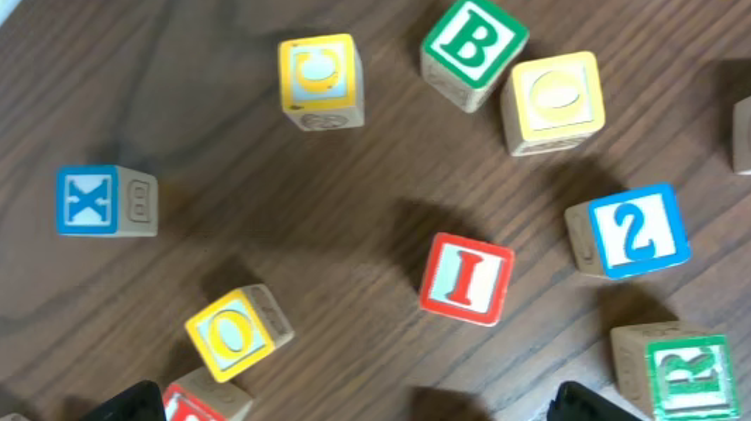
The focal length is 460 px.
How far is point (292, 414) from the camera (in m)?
0.214
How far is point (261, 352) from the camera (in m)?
0.186
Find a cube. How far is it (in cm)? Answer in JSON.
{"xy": [476, 40], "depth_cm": 17.4}
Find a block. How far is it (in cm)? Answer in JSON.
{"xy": [106, 202], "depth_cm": 19.7}
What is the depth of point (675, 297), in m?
0.190
